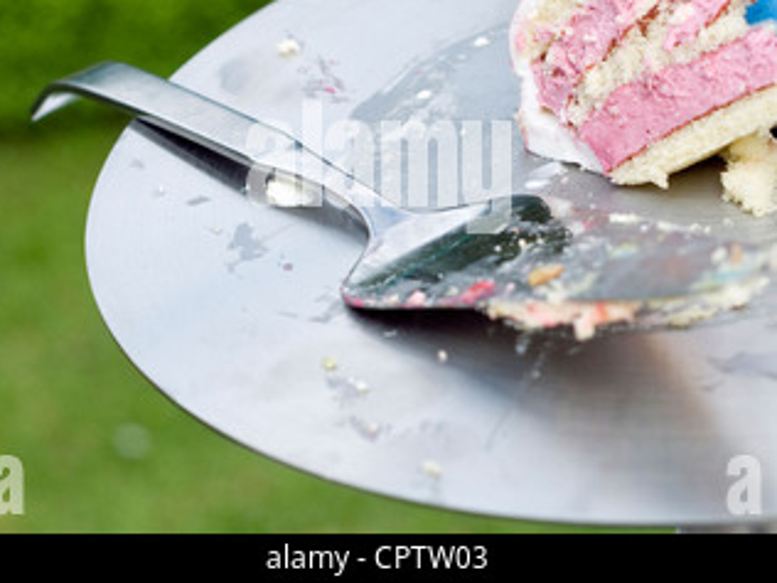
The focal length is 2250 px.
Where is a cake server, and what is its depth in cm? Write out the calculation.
Pixel: (453, 239)
Edges: (40, 99), (741, 298)
Apparent size = sqrt((741 - 40)^2 + (298 - 99)^2) = 729 px
True size ≈ 21.1 cm
Depth = focal length * true size / apparent size = 2250 * 21.1 / 729 = 65.1 cm
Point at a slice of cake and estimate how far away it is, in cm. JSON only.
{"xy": [677, 33], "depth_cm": 70.5}
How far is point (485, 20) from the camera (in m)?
0.79
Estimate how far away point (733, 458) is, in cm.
59.0
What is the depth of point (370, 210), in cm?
68.5
